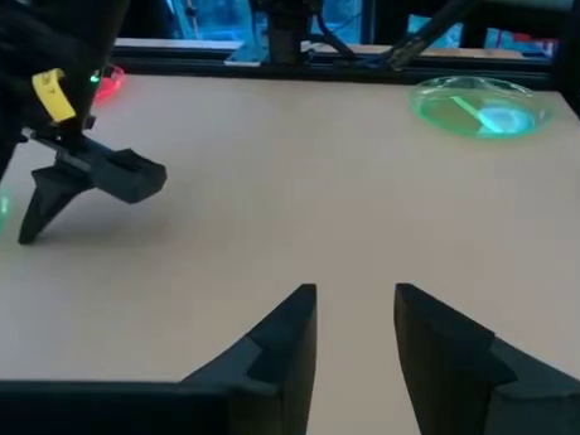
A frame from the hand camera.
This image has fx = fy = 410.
What left/right and up/down correction puts the small translucent neon-green plate seen at <484, 109> dead ahead of the jaws?
(A) 18.3 centimetres to the right, 2.5 centimetres down (B) 18.3 centimetres to the right, 2.5 centimetres up (C) 18.3 centimetres to the left, 2.5 centimetres up (D) 18.3 centimetres to the left, 2.5 centimetres down
-> B
Would a 70 centimetres advance of the TCP along its approach vector fall short of the small translucent neon-green plate seen at <484, 109>?
(A) No (B) Yes
-> A
